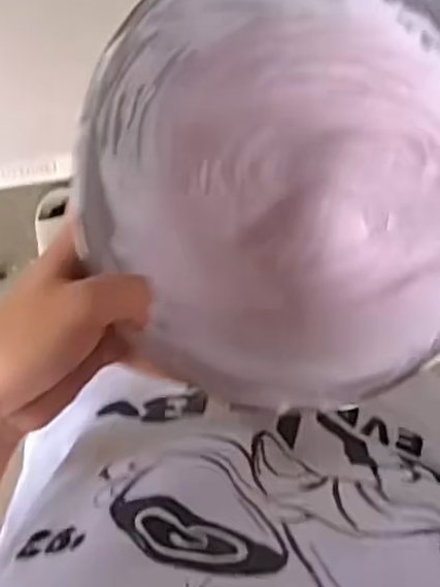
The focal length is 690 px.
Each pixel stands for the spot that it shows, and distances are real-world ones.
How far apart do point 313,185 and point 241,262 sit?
0.064m

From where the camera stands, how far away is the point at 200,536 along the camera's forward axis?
11.64 inches

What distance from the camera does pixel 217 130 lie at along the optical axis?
39.4 cm

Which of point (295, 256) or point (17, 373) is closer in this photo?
point (17, 373)

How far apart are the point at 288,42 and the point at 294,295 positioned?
5.76 inches

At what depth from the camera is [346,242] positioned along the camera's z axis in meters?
0.400

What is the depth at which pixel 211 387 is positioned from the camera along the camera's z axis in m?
0.365

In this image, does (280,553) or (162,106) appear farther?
(162,106)

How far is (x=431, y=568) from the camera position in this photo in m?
0.291

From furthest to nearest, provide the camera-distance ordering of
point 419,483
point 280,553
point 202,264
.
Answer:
point 202,264 > point 419,483 > point 280,553

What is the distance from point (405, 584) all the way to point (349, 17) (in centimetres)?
28.0

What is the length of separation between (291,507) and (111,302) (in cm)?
12.3

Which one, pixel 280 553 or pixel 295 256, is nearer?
pixel 280 553

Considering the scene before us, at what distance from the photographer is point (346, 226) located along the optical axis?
0.399 m

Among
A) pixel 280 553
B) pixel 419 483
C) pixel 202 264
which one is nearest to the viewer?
pixel 280 553

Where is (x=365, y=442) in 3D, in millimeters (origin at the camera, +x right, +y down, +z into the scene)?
(84, 83, 437)

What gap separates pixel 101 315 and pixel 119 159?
105 mm

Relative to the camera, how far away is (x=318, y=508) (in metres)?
0.341

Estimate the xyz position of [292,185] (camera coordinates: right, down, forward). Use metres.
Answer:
(0.043, -0.066, 0.416)

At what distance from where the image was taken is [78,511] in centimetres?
30.3

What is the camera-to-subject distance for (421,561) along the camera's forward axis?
0.297 meters

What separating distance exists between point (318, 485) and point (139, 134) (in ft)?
0.677

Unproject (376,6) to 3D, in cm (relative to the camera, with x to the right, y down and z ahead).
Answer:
(8.8, -16.2, 37.9)
